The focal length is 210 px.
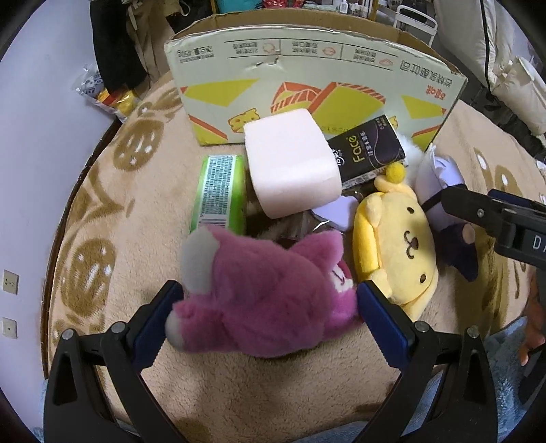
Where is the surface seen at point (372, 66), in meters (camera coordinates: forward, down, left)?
(0.105, -0.110, -0.073)

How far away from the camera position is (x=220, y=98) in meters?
0.14

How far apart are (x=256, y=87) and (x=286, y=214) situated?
0.10 meters

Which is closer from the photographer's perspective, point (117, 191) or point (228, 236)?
point (228, 236)

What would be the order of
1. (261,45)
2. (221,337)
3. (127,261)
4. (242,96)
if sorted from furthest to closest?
(127,261) → (242,96) → (261,45) → (221,337)

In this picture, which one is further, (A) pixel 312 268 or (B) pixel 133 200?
(B) pixel 133 200

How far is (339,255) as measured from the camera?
10.7cm

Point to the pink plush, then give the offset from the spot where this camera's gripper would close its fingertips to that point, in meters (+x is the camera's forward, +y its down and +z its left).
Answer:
(266, 290), offset (-0.051, -0.008, 0.001)

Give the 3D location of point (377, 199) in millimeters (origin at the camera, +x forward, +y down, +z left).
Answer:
(129, -15, -73)

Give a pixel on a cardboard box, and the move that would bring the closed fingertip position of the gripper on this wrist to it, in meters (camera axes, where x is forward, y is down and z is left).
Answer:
(307, 75), offset (-0.009, -0.139, -0.027)

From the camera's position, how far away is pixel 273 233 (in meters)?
0.16

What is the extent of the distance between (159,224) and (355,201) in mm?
170

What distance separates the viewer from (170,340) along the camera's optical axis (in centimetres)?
7.6

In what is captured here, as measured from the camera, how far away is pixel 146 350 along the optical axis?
0.06m

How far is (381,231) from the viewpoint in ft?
0.41

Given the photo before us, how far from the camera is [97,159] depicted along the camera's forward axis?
223 millimetres

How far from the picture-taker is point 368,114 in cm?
14.8

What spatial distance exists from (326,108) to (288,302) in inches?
5.78

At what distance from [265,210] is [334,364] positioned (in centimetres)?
12.3
